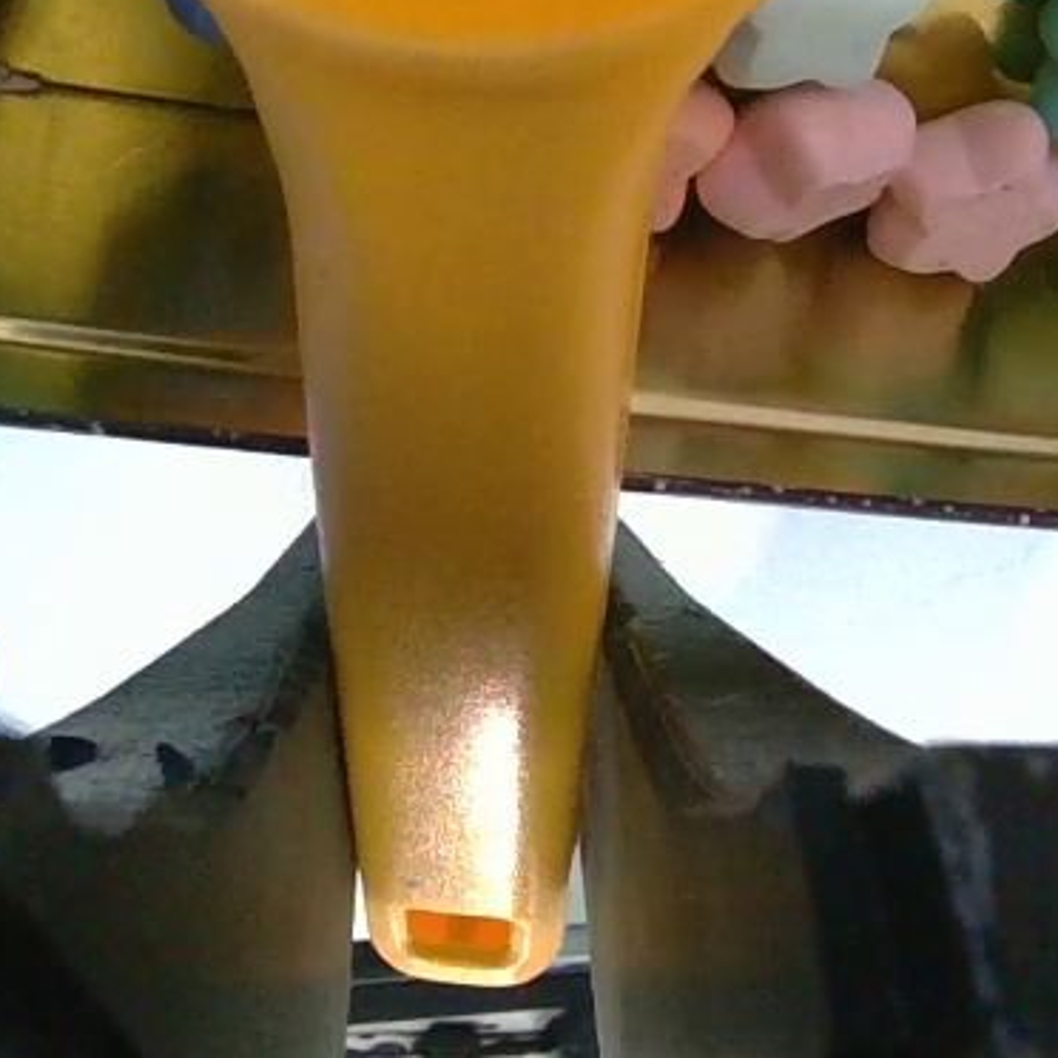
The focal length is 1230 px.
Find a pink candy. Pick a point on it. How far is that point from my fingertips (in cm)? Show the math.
Where the fingertips would meet: pixel (464, 524), depth: about 14.9 cm
Pink candy: pixel (985, 197), depth: about 14.1 cm
Forward = object depth - fingertip depth = 14.1 - 14.9 = -0.8 cm
Right of the fingertips: about 6.0 cm
Down from the fingertips: about -3.9 cm
Straight-line distance = sqrt(forward^2 + right^2 + down^2) = sqrt((-0.8)^2 + 6.0^2 + (-3.9)^2) = 7.2 cm
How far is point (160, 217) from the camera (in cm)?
13.0
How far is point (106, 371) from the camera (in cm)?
11.5
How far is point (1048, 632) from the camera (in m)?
0.256
